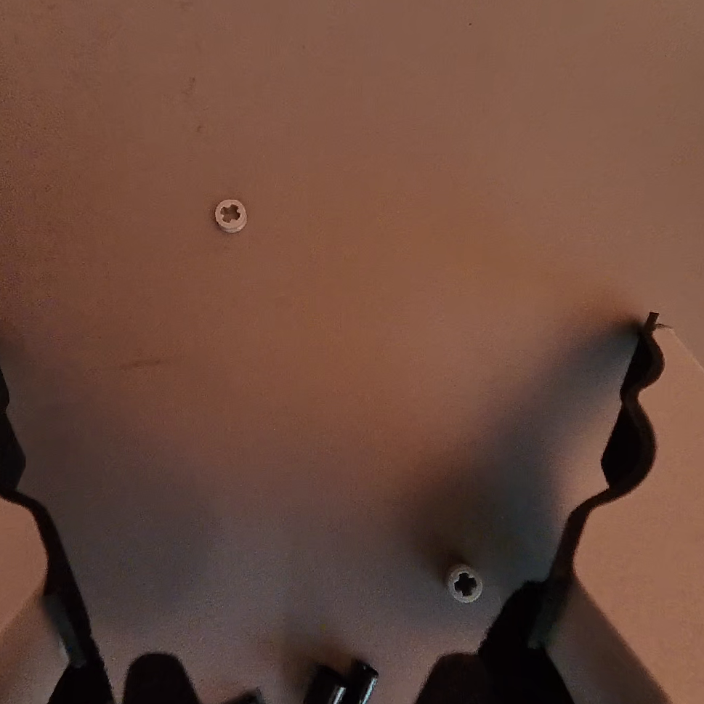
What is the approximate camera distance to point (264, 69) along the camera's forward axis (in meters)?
0.152

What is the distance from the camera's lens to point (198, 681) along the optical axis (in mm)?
127

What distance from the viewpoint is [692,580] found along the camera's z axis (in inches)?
2.83

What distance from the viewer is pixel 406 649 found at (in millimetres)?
131

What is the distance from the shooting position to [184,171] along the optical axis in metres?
0.146

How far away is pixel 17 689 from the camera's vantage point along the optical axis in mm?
61

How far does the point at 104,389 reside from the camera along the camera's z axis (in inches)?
5.35

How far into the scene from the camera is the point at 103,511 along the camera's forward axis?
131 millimetres

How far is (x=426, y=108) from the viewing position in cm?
15.3
